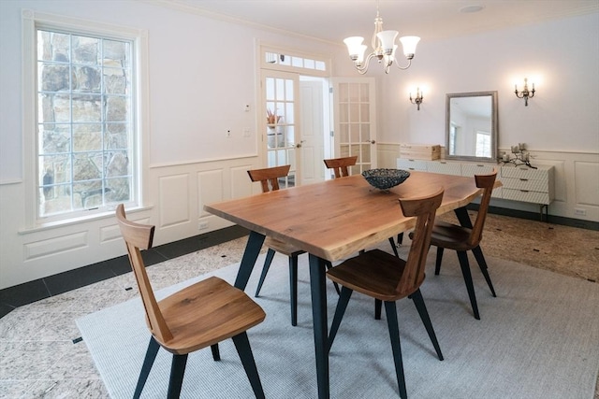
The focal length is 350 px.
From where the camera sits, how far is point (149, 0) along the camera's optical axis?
3.40 meters

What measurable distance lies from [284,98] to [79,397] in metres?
4.03

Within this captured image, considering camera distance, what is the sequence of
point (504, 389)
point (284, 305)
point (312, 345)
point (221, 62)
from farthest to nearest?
point (221, 62) > point (284, 305) > point (312, 345) > point (504, 389)

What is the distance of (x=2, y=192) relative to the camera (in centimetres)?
271

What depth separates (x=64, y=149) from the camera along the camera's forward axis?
3.10 metres

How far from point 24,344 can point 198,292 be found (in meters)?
1.26

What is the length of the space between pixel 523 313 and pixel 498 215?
2889 mm

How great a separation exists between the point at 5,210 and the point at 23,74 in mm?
1079

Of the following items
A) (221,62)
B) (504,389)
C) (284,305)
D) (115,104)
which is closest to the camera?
(504,389)

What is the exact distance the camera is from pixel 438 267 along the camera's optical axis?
2861mm

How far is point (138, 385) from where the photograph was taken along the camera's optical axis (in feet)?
4.91

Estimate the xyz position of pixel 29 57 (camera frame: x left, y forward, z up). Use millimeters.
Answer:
(2124, 2742, 1119)

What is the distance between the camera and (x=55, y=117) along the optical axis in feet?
9.93

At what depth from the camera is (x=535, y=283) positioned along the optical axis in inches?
105

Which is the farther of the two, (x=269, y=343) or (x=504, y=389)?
(x=269, y=343)

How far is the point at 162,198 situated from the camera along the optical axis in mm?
3727

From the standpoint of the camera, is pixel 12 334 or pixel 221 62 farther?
pixel 221 62

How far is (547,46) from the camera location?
429 centimetres

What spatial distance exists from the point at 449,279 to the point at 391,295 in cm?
140

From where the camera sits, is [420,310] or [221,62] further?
[221,62]

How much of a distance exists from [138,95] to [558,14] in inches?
189

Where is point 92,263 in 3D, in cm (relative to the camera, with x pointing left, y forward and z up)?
(192, 322, -60)

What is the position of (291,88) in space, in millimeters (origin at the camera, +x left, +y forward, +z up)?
(112, 4895, 1564)
